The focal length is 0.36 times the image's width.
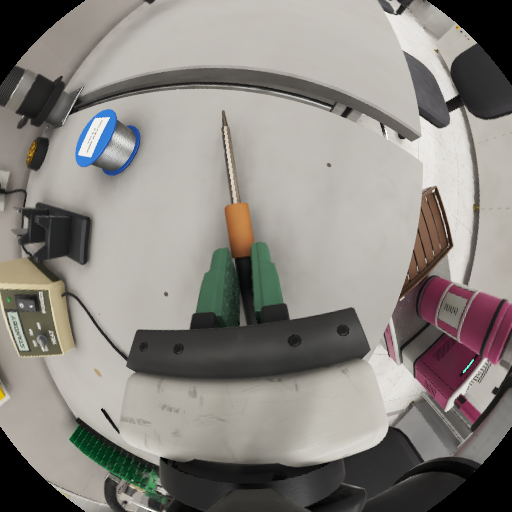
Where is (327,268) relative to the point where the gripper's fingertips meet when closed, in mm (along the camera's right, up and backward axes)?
(72, -4, -27)

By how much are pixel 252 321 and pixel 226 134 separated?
0.478ft

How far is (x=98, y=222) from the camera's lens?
15.9 centimetres

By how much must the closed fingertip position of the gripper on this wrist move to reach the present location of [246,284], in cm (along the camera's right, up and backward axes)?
(0.1, -1.3, 0.0)

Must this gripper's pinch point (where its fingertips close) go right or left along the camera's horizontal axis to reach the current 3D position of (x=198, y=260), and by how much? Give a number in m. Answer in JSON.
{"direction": "left", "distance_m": 0.044}

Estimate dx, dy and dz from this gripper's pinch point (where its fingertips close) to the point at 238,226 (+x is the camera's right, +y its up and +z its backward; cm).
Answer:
(-0.4, 2.7, 0.7)

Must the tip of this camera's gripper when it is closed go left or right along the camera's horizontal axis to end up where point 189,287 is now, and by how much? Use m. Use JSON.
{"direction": "left", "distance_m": 0.055}

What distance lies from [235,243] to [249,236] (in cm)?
1.1

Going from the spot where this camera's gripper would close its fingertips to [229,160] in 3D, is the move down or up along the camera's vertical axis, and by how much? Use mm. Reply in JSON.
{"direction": "up", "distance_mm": 78}

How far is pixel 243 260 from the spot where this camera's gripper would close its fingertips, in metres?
0.005

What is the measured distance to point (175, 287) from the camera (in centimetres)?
16.5

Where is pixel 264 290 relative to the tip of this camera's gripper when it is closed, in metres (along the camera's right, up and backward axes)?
(0.012, -0.009, 0.046)

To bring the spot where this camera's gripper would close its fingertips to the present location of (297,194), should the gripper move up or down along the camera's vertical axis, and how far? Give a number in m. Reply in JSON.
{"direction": "up", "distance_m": 0.060}

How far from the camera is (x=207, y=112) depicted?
142mm

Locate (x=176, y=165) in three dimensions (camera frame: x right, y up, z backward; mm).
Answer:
(-75, 86, -150)

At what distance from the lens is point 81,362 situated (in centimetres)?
19.6

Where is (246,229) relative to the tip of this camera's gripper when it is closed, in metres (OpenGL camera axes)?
(0.001, 0.025, 0.005)

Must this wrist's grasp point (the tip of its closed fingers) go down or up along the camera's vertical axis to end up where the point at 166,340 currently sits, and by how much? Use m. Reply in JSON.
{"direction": "down", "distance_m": 0.027}

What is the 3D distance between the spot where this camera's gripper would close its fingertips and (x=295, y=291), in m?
0.06
